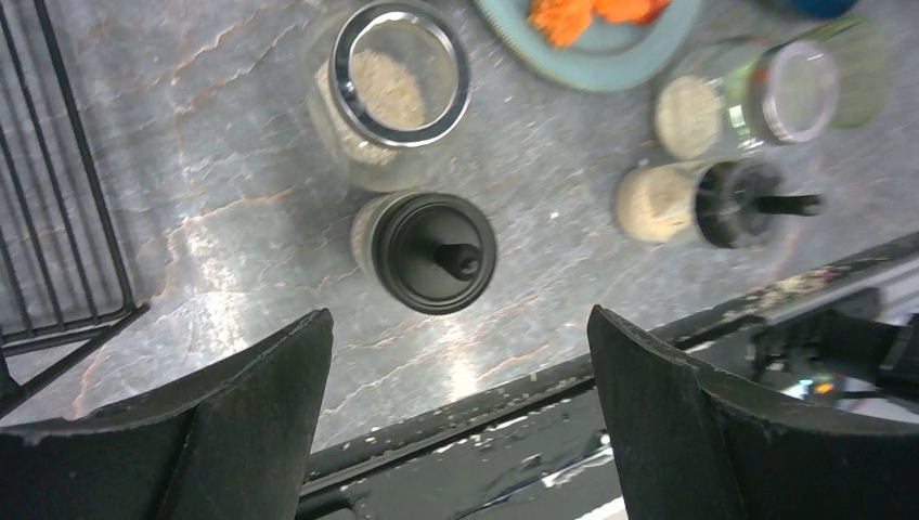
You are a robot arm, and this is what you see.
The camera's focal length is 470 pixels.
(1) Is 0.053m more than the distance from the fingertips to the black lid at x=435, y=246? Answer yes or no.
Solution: no
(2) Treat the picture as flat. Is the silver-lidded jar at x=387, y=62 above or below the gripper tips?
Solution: above
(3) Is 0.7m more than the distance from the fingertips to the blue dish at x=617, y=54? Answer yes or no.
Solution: yes
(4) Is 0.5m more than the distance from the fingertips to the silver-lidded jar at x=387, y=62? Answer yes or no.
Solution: yes
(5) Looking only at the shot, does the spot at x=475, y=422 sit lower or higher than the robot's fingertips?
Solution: lower
